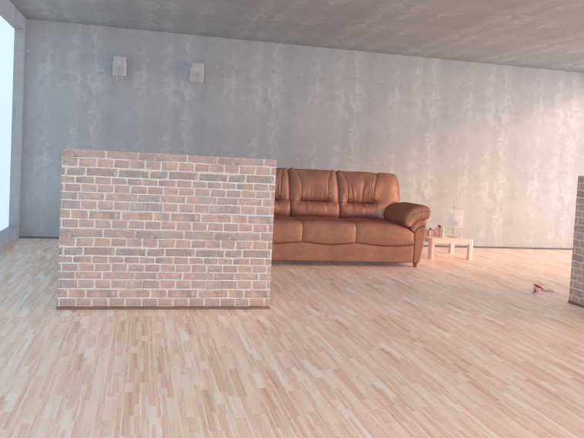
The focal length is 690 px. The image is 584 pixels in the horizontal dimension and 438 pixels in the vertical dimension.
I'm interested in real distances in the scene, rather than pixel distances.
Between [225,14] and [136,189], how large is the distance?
2896 millimetres

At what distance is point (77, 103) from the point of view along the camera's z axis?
26.1ft

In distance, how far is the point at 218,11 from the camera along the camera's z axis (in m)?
6.73

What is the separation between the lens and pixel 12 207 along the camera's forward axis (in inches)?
309

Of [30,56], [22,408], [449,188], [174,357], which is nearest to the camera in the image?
[22,408]

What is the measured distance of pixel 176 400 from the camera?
3.02 meters

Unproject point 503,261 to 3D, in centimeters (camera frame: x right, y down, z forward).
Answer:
(249, 50, 799)

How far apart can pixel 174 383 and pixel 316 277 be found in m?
3.14

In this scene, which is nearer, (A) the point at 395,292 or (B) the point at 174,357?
(B) the point at 174,357

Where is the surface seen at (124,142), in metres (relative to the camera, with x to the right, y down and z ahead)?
(-1.96, -0.90, 8.11)

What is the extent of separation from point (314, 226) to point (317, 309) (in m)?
2.04

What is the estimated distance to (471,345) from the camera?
13.6 feet

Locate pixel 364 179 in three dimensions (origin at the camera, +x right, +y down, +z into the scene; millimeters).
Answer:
(823, -445, 7760)

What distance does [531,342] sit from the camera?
4282 mm

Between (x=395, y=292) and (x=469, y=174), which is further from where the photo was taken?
(x=469, y=174)

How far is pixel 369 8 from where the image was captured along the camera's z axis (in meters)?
6.15

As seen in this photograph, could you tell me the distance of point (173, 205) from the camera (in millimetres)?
4686

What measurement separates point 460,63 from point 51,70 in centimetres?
506

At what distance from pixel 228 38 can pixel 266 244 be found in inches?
164

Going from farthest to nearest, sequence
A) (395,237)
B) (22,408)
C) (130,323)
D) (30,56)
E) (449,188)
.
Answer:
(449,188) → (30,56) → (395,237) → (130,323) → (22,408)

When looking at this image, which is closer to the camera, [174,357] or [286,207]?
[174,357]

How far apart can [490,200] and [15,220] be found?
5.94 meters

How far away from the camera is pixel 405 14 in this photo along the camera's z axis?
6.31 metres
